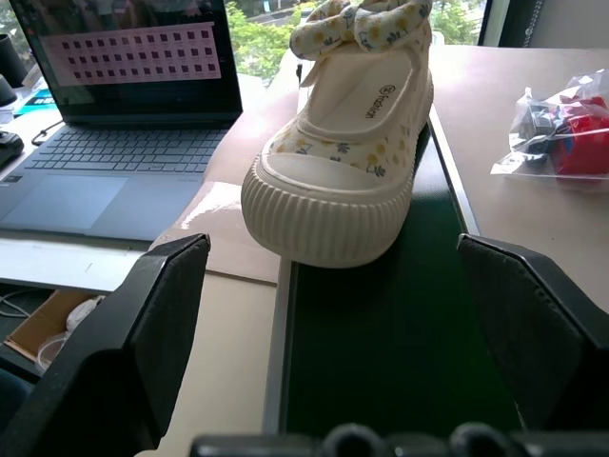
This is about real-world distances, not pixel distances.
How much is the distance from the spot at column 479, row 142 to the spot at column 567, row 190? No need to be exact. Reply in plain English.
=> The distance is about 76 mm.
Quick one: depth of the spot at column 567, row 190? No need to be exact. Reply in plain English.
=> Depth: 261 mm.
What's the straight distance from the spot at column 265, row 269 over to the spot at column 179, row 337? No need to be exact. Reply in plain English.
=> Straight line: 150 mm.
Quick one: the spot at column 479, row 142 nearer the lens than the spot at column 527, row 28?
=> yes
